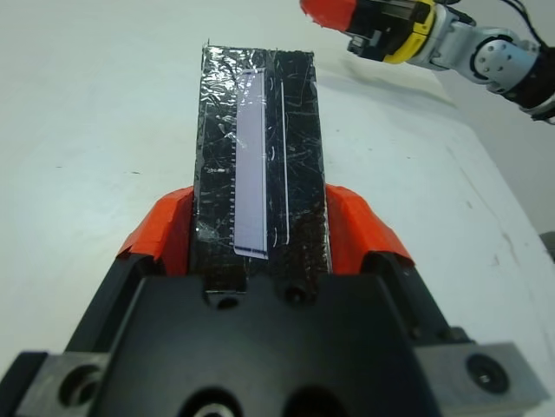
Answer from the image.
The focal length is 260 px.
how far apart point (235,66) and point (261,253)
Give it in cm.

About 9.9 centimeters

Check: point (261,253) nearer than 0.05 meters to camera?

No

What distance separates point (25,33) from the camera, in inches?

About 8.0 inches

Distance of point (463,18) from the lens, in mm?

About 255 millimeters

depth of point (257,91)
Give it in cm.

About 13.2 centimeters

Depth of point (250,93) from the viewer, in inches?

About 5.2 inches

